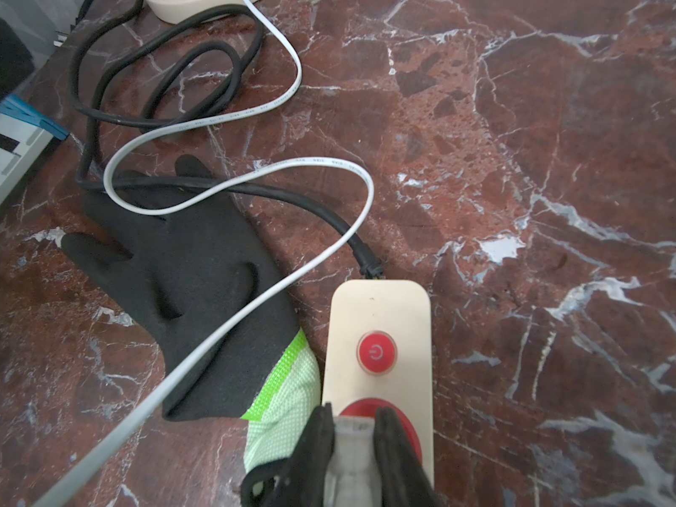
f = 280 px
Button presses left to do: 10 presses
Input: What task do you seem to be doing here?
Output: Handling something over a corded device
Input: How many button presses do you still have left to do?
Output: I have 10 presses left to do.
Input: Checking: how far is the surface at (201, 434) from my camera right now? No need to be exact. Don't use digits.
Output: Sixteen centimetres.
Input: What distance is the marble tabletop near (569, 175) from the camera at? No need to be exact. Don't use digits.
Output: Fifteen centimetres.
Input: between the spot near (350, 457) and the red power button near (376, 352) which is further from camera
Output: The red power button.
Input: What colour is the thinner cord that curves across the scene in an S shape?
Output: The thinner cord is white.
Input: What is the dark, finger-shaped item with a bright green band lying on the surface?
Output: It is a work glove.
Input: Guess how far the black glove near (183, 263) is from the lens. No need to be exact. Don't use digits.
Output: Nineteen centimetres.
